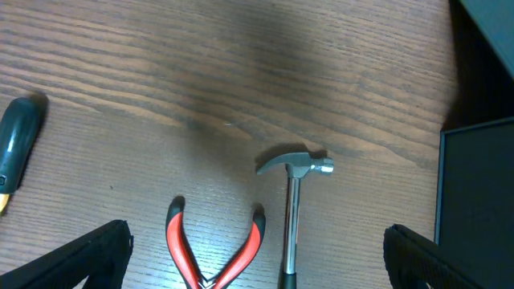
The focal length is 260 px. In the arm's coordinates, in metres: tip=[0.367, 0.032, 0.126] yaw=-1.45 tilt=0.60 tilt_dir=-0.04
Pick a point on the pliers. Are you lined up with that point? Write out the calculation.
Pliers: at (182, 257)
Where the gripper would land if it went straight down: (240, 204)
Error right in the picture ≈ -0.046 m
Error up in the picture ≈ -0.042 m
Picture right, in the arm's axes = (cos(yaw), sin(yaw)) = (cos(-1.45), sin(-1.45)) = (0.121, -0.993)
Picture up, in the arm's axes = (-sin(yaw), cos(yaw)) = (0.993, 0.121)
Move = error right × picture right + error up × picture up = -0.046 × (0.121, -0.993) + (-0.042) × (0.993, 0.121) = (-0.047, 0.041) m
New position = tip + move = (0.367, 0.032) + (-0.047, 0.041) = (0.320, 0.073) m
Length of the move = √((-0.047)² + 0.041²) = 0.062 m
Lined up (within 0.02 m)? 0.062 ≥ 0.02, so no
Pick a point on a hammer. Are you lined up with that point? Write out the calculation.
Hammer: at (302, 164)
Where the gripper would land if it went straight down: (240, 204)
Error right in the picture ≈ 0.052 m
Error up in the picture ≈ 0.034 m
Picture right, in the arm's axes = (cos(yaw), sin(yaw)) = (cos(-1.45), sin(-1.45)) = (0.121, -0.993)
Picture up, in the arm's axes = (-sin(yaw), cos(yaw)) = (0.993, 0.121)
Move = error right × picture right + error up × picture up = 0.052 × (0.121, -0.993) + 0.034 × (0.993, 0.121) = (0.040, -0.048) m
New position = tip + move = (0.367, 0.032) + (0.040, -0.048) = (0.407, -0.016) m
Length of the move = √(0.040² + (-0.048)²) = 0.062 m
Lined up (within 0.02 m)? 0.062 ≥ 0.02, so no
